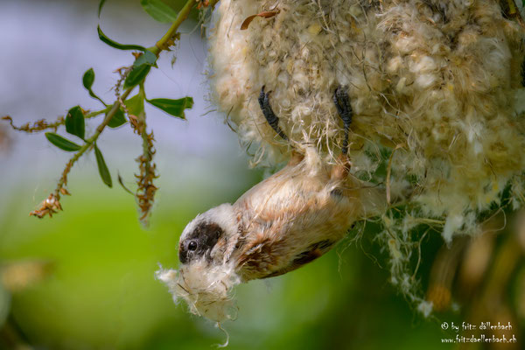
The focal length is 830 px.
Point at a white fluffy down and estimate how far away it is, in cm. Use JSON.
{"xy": [203, 289], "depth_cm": 28.0}
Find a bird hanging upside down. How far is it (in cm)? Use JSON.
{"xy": [270, 224], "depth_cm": 28.6}
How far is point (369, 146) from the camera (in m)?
0.299
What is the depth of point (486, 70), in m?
0.264
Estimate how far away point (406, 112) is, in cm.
27.5
